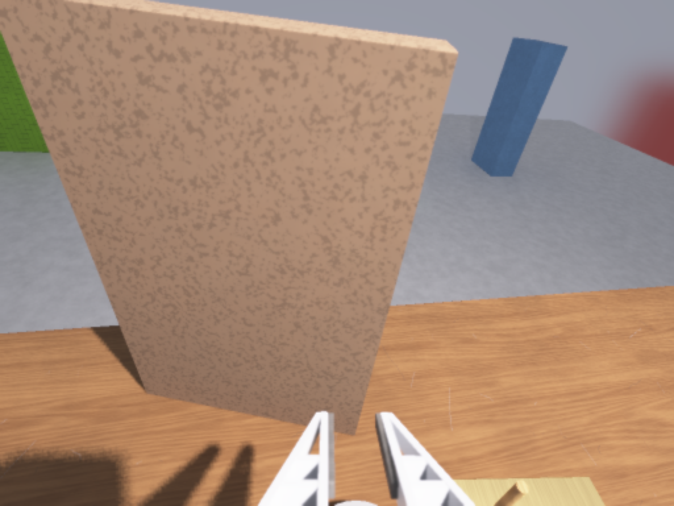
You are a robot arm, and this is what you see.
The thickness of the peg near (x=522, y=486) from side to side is 0.6 cm.
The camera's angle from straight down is 53 deg.
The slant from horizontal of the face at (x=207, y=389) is 90 deg.
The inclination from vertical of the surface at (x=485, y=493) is 90 deg.
